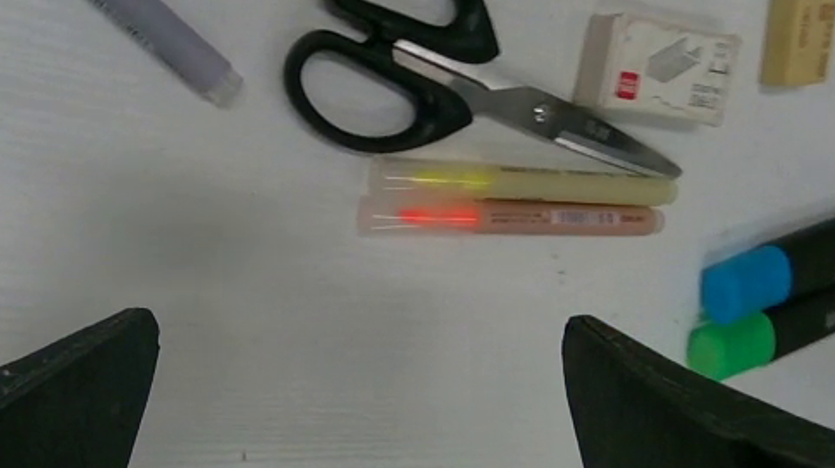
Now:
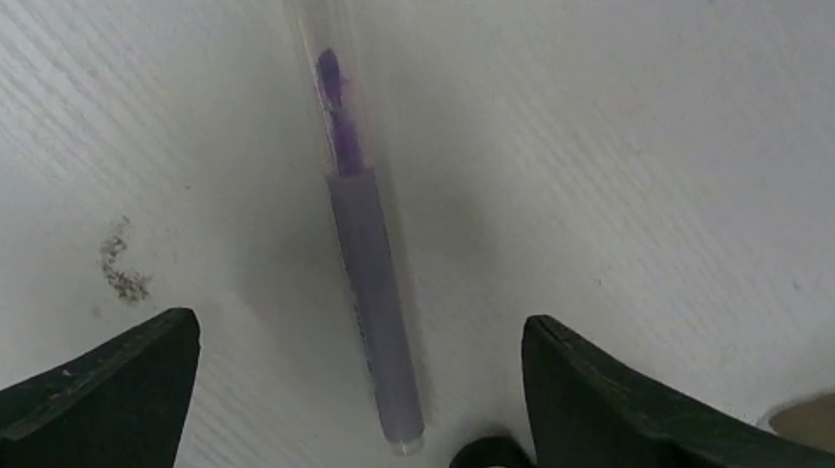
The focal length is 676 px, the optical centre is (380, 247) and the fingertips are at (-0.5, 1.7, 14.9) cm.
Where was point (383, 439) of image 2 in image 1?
[200, 103]
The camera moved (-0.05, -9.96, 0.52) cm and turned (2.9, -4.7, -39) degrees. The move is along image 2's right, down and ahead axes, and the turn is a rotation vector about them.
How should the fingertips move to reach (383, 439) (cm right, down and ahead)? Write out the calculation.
Match in image 1: (200, 103)
Lens distortion: small
Corrected for the turn = (200, 103) rotated by (-2.9, 4.7, 39) degrees = (372, 76)
Shift in y = 76 − 439 = -363 px
Pixels from centre = 76 − 247 = -171 px
Depth = (focal length × move down − pixels from centre × move ahead) ÷ shift = (676 × (-9.96) − (-171) × 0.52) ÷ (-363) = (-6732.96 − (-88.92)) ÷ (-363) = -6644.04 ÷ (-363) = 18.3 cm
Right of the camera = (x − centre x) × depth ÷ focal length = (383 − 380) × 18.3 ÷ 676 = 0.1 cm
Down from the camera = (y − centre y) × depth ÷ focal length = (439 − 247) × 18.3 ÷ 676 = 5.2 cm
Offset = (right, down, depth) − fingertips = (0.1, 5.2, 18.3) − (-0.5, 1.7, 14.9) = (0.6, 3.5, 3.4) cm
Is that point where the fingertips would close? no
